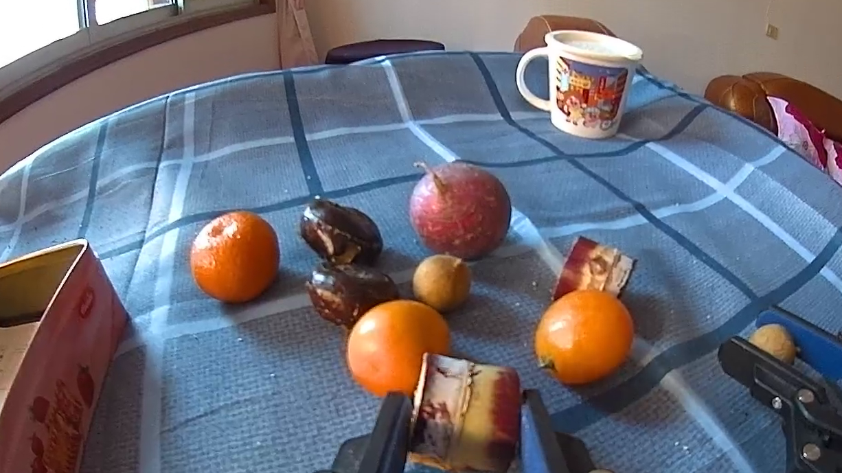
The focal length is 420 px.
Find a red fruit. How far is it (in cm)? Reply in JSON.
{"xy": [460, 209], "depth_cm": 19.2}
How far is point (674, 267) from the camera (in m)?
0.227
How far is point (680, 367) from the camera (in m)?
0.163
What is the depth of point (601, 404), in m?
0.155
